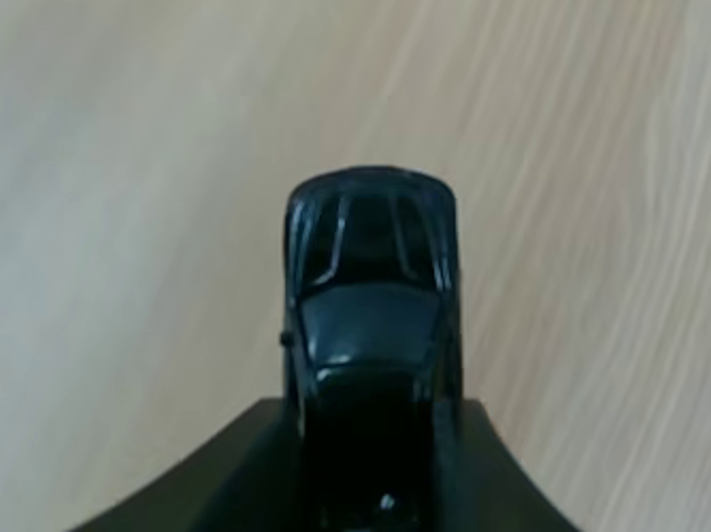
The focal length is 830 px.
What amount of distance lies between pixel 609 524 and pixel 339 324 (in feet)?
0.463

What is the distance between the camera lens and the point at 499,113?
244 millimetres

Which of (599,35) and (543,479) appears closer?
(543,479)

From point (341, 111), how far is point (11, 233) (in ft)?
0.320

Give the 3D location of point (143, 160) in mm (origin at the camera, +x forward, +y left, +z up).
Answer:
(244, 60, 31)

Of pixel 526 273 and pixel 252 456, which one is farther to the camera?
pixel 526 273

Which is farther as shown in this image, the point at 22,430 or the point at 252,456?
the point at 22,430

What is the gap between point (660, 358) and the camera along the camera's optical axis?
228 millimetres

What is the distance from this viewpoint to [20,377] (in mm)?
233

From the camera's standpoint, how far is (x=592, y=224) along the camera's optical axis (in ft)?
0.774

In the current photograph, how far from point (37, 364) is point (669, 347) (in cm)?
17.3

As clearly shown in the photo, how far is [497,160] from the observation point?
0.790 feet

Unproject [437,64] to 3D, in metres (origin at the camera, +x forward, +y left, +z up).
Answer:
(0.247, -0.025, 0.061)

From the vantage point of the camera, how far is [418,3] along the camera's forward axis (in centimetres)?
25.2

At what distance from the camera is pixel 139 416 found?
0.230 metres

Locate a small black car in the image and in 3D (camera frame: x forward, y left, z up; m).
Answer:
(371, 305), at (0.114, -0.002, -0.005)

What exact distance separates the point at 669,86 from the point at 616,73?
0.017 m

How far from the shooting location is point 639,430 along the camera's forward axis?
8.82 inches
